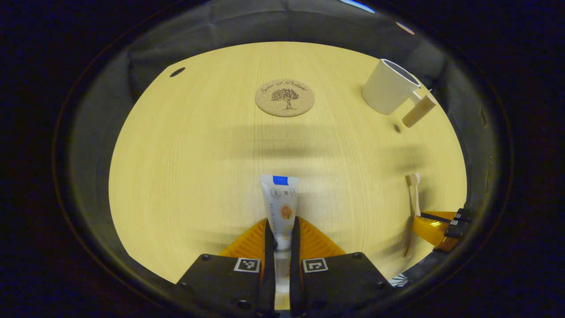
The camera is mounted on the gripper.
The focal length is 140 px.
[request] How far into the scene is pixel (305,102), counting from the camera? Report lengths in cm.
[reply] 20.1 cm
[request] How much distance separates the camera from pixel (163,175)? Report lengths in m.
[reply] 0.166 m
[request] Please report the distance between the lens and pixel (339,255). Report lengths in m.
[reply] 0.066 m
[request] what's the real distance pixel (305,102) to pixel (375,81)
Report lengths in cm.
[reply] 14.3 cm
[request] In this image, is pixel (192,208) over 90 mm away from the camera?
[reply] Yep
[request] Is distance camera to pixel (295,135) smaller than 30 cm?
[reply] Yep
